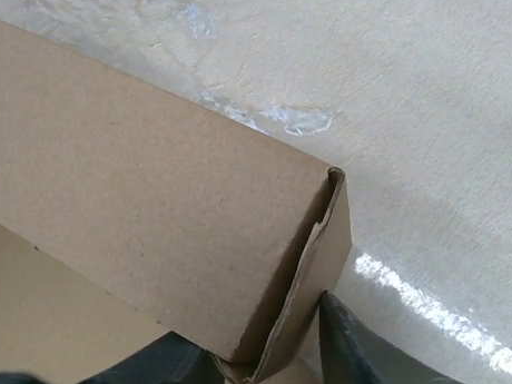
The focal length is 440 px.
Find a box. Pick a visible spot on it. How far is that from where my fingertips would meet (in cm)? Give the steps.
Where the fingertips would meet: pixel (273, 303), depth ~ 14.9 cm
Box: pixel (213, 226), depth ~ 10.0 cm
Forward = object depth - fingertip depth = 10.0 - 14.9 = -4.9 cm
Right of the fingertips ~ -1.3 cm
Down from the fingertips ~ -2.3 cm
Straight-line distance = sqrt(forward**2 + right**2 + down**2) = sqrt((-4.9)**2 + (-1.3)**2 + (-2.3)**2) = 5.6 cm
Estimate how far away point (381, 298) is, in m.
0.18
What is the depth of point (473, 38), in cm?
18.6
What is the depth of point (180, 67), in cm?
21.2
